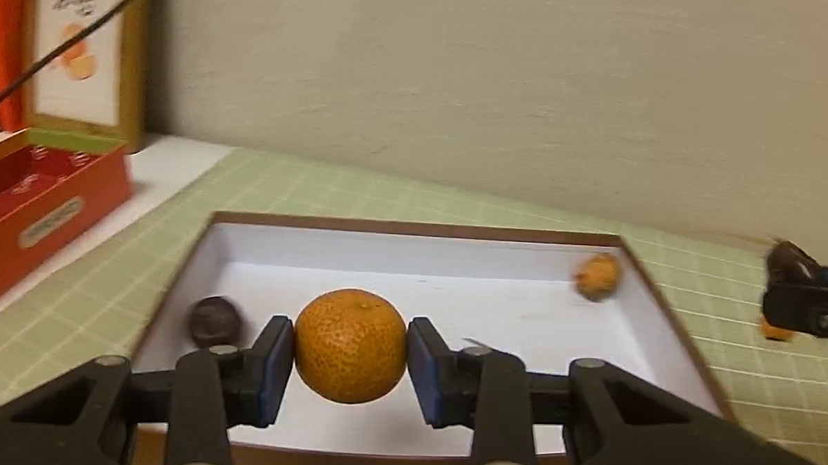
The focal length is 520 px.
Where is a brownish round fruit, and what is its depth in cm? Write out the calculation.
Location: (351, 337)
Edge pixels: (350, 289), (350, 403)
Span in pixels = 403 - 289 = 114 px
Physical span ≈ 3.3 cm
Distance = focal length × physical span / span in pixels = 520 × 3.3 / 114 = 15.1 cm
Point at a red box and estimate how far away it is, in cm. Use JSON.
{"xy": [60, 190], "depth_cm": 40.2}
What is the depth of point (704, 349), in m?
0.327
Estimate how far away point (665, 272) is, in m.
0.420
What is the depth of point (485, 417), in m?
0.078
